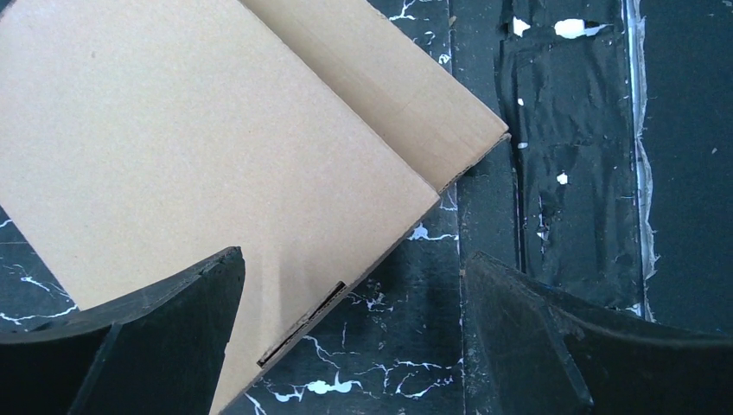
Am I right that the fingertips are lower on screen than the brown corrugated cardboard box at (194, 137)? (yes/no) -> Yes.
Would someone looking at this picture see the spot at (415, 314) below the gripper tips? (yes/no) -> Yes.
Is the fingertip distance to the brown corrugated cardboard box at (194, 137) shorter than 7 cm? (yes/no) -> No.
